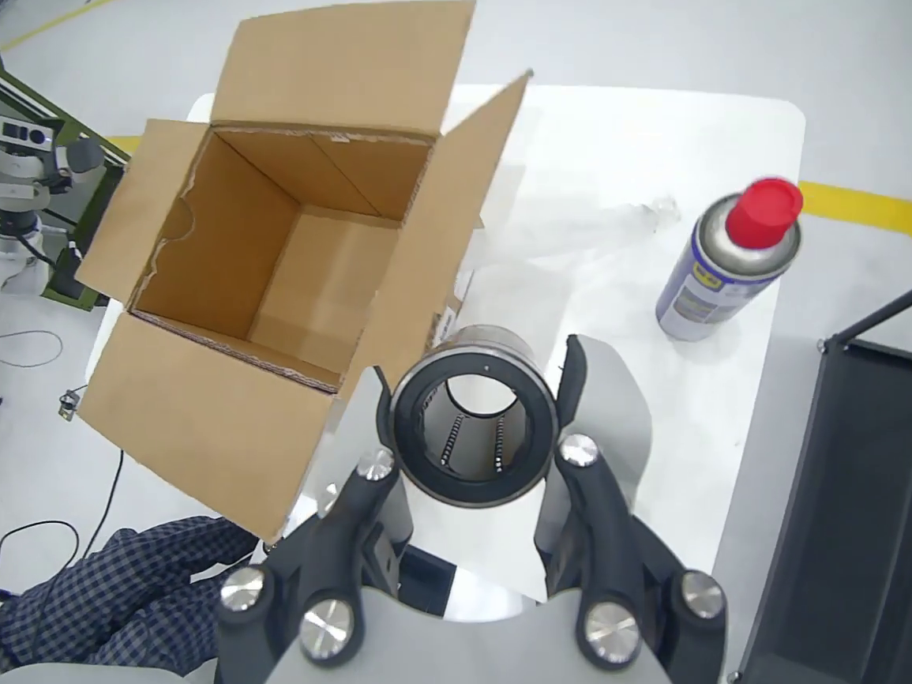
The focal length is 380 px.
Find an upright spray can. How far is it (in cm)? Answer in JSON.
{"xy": [723, 276], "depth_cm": 24.4}
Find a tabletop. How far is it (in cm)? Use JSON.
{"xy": [625, 143], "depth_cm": 43.9}
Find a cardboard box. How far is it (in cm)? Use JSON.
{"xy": [332, 260], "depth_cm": 51.5}
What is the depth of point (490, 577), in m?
0.395
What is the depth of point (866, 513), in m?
0.730
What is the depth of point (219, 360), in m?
0.333
